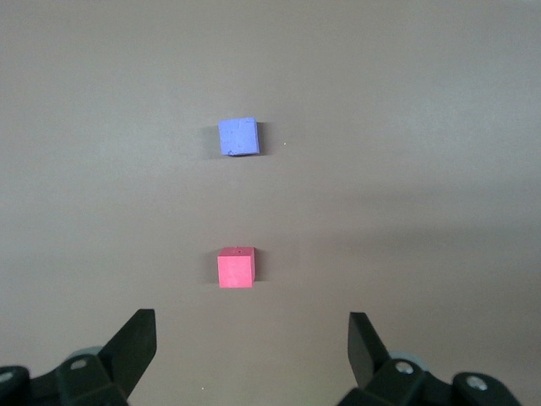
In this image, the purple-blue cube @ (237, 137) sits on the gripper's left.
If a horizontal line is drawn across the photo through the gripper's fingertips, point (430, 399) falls below it.
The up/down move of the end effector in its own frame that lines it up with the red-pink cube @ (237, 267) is 3.3 inches down.
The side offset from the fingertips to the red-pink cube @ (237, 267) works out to 2.2 inches left.
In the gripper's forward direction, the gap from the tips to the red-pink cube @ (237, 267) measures 16.6 inches.
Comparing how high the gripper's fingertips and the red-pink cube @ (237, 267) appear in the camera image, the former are lower.
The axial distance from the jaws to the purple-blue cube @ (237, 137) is 16.0 inches.
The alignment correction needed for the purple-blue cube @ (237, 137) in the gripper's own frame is 2.0 inches left and 5.7 inches up.
